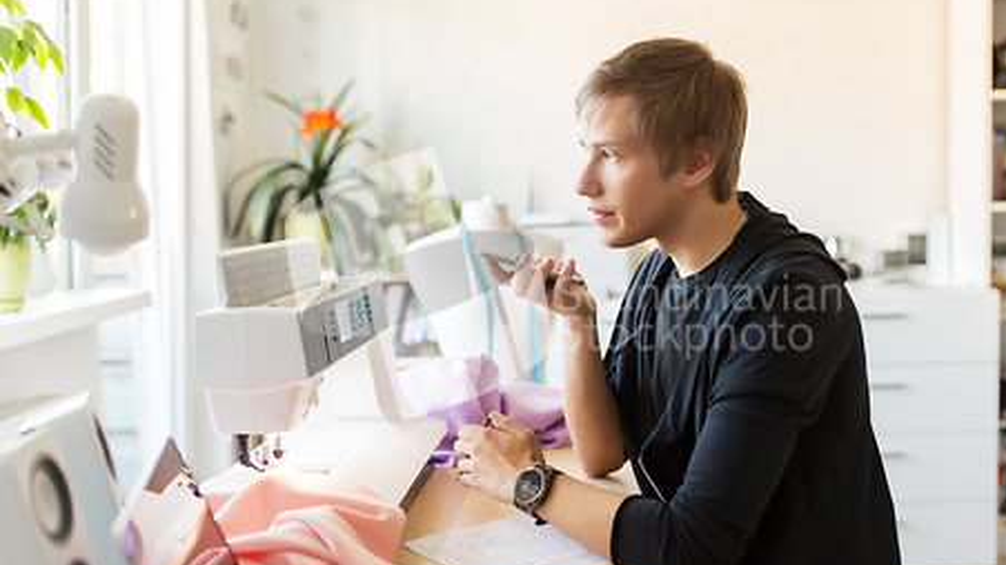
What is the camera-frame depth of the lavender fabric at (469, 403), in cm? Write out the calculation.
Edge pixels: (418, 413), (557, 389)
Real size parallel to the image plane ≈ 24.2 cm
Size in the image = √((557 − 418)² + (413 − 389)²) = 141 px
Focal length ≈ 870 px
Distance from the camera = focal length × real size ÷ size in the image = 870 × 24.2 ÷ 141 = 149.3 cm
